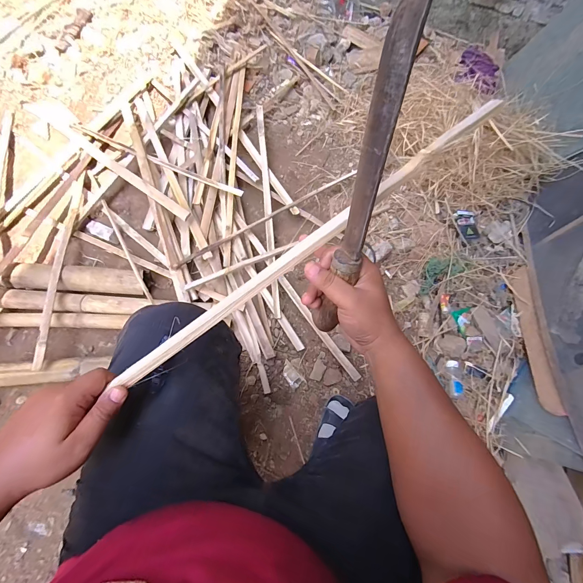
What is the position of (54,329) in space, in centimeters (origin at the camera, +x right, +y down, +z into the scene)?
(-62.3, 10.1, 78.3)

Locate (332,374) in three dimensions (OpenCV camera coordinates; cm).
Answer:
(11.3, 22.7, 81.3)

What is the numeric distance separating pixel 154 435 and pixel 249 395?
0.43 metres

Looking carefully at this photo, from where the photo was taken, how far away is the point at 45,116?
110.0 centimetres

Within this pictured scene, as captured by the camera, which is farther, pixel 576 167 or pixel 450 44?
pixel 450 44

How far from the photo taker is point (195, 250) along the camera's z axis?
0.85 m

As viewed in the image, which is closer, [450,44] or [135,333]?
[135,333]

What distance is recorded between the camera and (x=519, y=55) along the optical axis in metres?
1.34

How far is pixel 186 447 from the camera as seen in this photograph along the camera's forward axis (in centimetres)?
36.4

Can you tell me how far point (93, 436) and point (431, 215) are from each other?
1.04 metres

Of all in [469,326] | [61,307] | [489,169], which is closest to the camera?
[61,307]

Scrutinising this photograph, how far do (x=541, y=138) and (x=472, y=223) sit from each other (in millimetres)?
297

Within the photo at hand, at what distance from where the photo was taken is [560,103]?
101.6 cm

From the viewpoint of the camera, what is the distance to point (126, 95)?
114.8cm

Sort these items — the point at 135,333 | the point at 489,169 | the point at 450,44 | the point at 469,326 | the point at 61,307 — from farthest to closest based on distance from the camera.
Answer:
1. the point at 450,44
2. the point at 489,169
3. the point at 469,326
4. the point at 61,307
5. the point at 135,333

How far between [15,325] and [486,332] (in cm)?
127.5

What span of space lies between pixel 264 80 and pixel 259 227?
2.377 ft

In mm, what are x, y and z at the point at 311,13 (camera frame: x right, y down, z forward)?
(95, -1321, 1414)

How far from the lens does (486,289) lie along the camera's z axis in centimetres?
88.4

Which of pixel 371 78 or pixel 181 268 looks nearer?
pixel 181 268

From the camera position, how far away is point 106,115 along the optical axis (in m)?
1.09

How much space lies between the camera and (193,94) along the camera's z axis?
3.610 feet

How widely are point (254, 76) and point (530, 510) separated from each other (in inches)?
63.96
